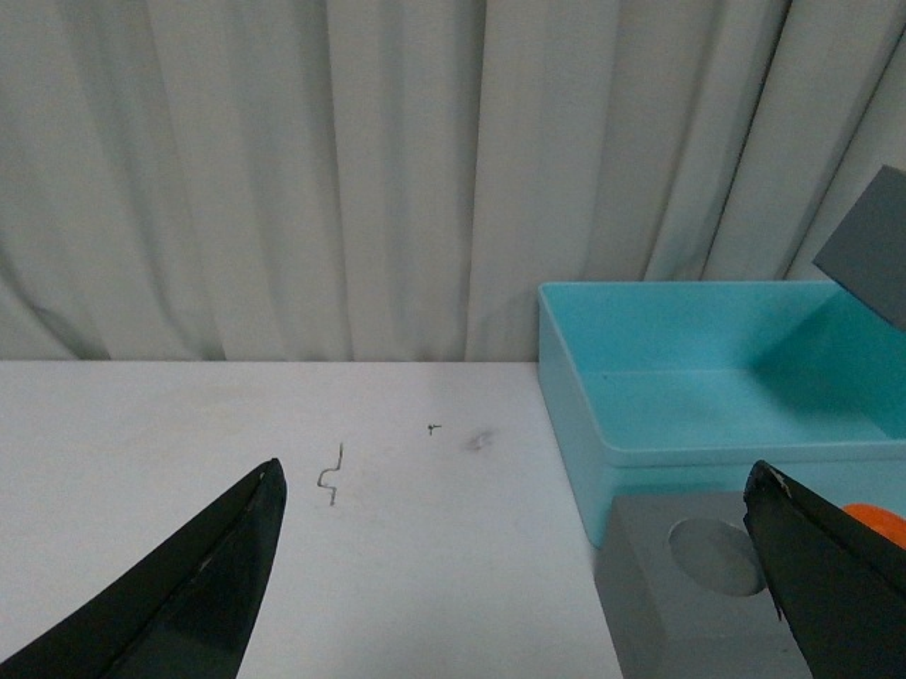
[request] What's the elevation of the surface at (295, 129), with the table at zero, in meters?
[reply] about 0.241 m
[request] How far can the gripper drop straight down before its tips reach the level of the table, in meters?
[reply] about 0.261 m
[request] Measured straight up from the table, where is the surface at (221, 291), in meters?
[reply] about 0.093 m
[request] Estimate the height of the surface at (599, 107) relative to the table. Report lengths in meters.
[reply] about 0.258 m
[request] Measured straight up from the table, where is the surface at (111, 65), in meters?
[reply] about 0.289 m
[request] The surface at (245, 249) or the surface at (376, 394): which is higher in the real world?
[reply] the surface at (245, 249)
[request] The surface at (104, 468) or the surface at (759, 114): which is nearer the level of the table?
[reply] the surface at (104, 468)
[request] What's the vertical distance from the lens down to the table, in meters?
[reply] about 0.333 m
